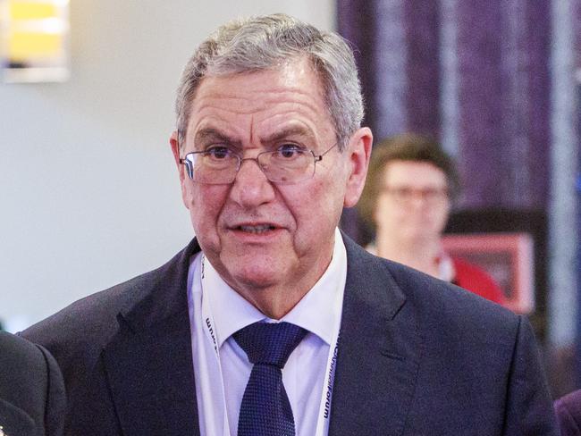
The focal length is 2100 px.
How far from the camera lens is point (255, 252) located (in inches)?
140

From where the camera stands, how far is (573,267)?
7672 mm

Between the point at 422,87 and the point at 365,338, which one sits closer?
the point at 365,338

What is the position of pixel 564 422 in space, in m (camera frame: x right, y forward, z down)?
(0.51, 3.94, 0.38)

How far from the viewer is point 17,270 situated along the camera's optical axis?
28.4 ft

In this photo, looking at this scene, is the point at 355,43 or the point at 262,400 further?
the point at 355,43

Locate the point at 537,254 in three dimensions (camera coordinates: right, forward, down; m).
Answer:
(0.90, 7.66, 0.13)

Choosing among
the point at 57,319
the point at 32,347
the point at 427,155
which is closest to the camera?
the point at 32,347

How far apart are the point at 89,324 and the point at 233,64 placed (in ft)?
1.85

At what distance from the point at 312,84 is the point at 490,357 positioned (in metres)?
0.59

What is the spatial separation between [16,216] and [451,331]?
5017 mm

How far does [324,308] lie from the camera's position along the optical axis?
384 cm

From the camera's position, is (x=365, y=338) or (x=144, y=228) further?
(x=144, y=228)

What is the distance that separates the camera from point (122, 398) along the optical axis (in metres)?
3.62

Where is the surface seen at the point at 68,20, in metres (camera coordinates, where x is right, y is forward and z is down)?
(-0.89, 8.44, -0.79)

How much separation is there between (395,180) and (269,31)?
355 cm

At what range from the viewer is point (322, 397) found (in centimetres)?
368

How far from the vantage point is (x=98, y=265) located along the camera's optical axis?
855cm

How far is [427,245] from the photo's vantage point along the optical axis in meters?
7.27

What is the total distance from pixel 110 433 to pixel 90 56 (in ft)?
16.5

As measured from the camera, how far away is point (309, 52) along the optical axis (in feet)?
12.3

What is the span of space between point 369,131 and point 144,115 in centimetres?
447

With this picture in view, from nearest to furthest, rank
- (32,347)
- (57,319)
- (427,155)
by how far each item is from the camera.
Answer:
(32,347) < (57,319) < (427,155)
